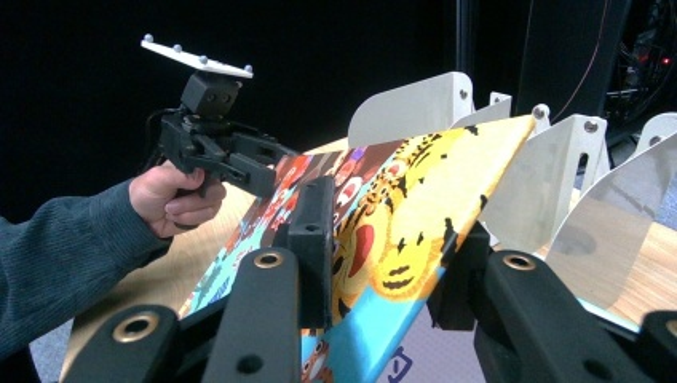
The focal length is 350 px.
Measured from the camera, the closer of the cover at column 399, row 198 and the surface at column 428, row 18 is the cover at column 399, row 198.
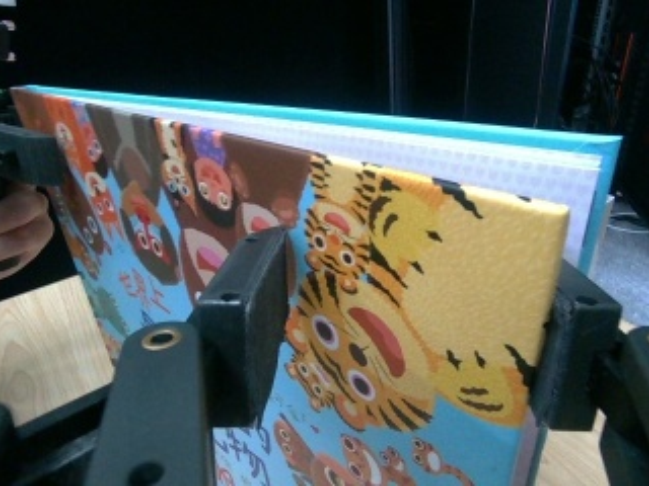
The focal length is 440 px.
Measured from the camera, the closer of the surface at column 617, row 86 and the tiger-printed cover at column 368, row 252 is the tiger-printed cover at column 368, row 252.
